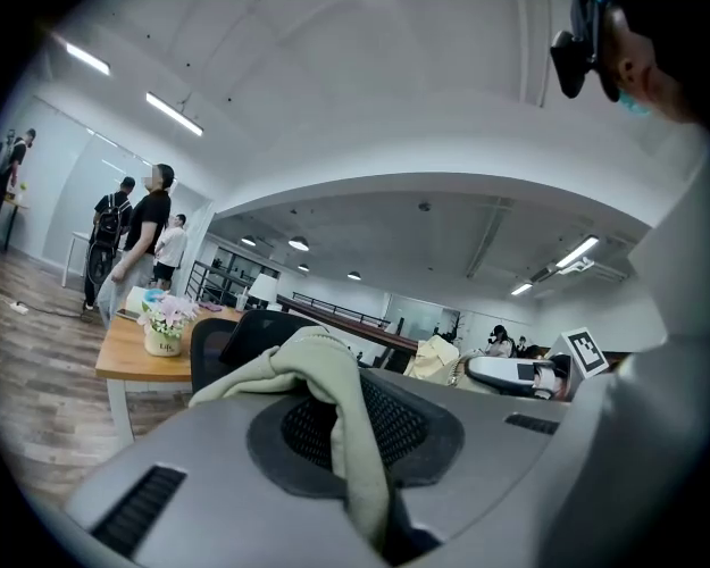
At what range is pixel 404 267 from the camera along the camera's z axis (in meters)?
5.62

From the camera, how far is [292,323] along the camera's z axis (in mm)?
512

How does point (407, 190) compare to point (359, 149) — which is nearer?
point (407, 190)

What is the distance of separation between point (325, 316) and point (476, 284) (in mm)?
6027

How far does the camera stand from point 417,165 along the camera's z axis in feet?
3.70

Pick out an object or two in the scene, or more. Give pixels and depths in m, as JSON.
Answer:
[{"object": "bag", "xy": [434, 360], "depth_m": 0.753}]

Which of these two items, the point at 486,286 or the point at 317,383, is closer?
the point at 317,383

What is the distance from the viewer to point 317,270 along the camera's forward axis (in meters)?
7.02

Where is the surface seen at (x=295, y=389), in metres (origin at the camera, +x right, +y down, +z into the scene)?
(-0.032, 0.058, 0.082)

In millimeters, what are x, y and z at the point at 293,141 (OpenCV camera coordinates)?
(-1023, -2396, 2286)

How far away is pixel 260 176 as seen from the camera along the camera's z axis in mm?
2423

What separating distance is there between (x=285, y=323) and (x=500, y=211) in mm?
3657

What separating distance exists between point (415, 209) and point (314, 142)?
2.18m

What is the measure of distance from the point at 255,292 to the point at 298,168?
68.62 inches

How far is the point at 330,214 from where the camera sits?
13.301 ft

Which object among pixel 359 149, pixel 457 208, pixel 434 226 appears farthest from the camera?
pixel 434 226

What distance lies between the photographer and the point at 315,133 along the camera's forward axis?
204.9cm

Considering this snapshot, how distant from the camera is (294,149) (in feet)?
7.13
